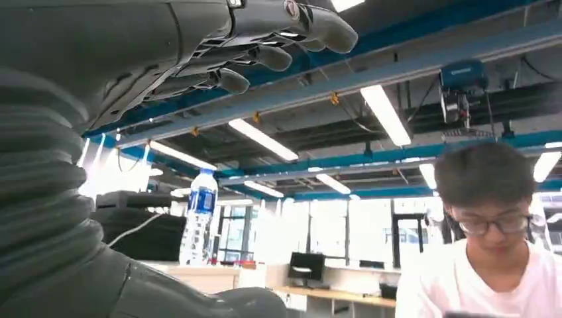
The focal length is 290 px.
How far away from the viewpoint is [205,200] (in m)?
0.638

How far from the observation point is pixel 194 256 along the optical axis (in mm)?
598
